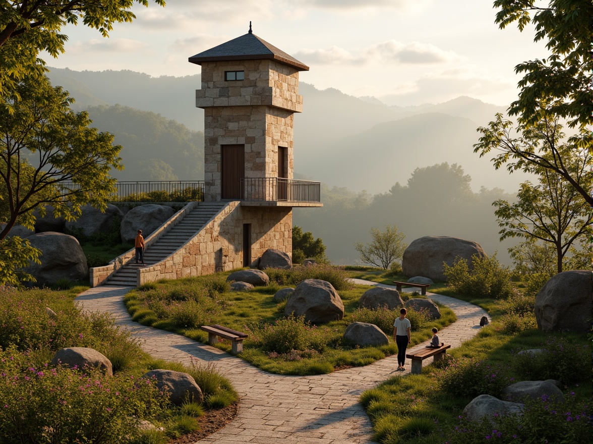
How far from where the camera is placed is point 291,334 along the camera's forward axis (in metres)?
12.2

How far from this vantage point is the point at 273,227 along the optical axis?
30.1 metres

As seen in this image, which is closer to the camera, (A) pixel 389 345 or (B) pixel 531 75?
(B) pixel 531 75

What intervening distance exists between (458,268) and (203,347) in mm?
12618

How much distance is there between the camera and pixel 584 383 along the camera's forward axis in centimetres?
944

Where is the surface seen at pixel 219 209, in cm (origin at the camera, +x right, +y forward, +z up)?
(-383, 2694, 64)

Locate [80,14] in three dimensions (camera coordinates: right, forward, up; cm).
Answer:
(-490, 1231, 471)

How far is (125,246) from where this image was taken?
2564cm

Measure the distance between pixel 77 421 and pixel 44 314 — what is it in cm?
621

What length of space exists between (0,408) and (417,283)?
18266 mm

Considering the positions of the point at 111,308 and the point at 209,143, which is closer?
the point at 111,308

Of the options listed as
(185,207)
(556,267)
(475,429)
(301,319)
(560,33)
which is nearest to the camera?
(475,429)

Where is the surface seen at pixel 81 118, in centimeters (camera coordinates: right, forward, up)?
(-647, 1633, 311)

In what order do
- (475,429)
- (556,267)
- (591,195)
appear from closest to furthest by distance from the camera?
1. (475,429)
2. (591,195)
3. (556,267)

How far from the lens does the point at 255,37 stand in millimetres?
29781

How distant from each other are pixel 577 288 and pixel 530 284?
5434 mm

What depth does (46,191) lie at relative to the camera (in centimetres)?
1673

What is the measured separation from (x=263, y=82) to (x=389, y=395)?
21463mm

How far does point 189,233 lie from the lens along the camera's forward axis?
81.4 feet

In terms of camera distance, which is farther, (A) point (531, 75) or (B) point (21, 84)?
(B) point (21, 84)

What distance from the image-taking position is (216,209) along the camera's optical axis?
27.0m

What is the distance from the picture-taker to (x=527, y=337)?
43.5 feet

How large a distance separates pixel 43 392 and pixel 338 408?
14.5ft
